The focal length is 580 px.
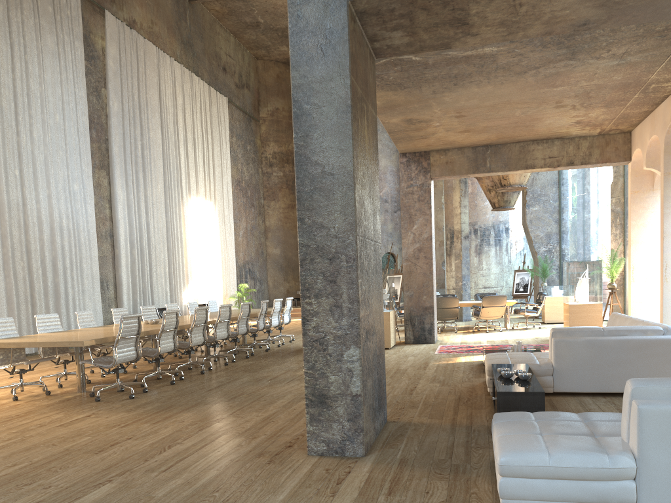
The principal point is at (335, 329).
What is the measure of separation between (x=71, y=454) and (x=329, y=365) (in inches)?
89.1

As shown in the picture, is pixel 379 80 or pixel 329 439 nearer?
pixel 329 439

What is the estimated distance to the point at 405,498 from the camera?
343cm

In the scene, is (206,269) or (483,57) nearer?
(483,57)

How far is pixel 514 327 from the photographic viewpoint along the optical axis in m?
14.8

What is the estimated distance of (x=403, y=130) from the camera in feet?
32.1

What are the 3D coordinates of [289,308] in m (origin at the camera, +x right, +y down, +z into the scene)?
(-1.06, -0.48, 13.36)

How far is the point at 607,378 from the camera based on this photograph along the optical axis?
19.7 ft

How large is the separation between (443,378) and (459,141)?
5.32 meters

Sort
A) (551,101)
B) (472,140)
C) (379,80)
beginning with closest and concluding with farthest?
(379,80) < (551,101) < (472,140)

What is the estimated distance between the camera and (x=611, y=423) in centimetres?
352

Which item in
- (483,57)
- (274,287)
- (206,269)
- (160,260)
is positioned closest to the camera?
(483,57)

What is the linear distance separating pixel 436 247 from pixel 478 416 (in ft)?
44.4

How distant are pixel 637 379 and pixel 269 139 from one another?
25.5 m

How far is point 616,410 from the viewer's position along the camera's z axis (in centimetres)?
539

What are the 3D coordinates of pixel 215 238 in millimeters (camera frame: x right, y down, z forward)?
(-4411, -3368, 21240)

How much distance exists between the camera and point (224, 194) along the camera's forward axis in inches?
867

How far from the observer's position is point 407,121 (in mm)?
9268

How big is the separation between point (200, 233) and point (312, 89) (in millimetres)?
16537

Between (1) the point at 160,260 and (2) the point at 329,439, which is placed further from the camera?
(1) the point at 160,260

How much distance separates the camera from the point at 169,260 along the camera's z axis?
18.0 m

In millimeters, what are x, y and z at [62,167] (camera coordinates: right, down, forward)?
(-6333, -3761, 13362)

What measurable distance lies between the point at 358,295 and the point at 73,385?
568cm
